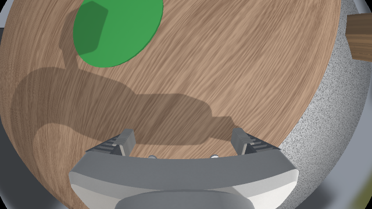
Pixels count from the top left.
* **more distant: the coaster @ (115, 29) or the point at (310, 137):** the point at (310, 137)
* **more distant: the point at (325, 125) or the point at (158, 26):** the point at (325, 125)
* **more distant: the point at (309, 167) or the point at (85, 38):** the point at (309, 167)
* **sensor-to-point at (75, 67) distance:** 9 cm
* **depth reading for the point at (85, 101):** 11 cm
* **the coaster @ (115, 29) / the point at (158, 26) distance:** 4 cm
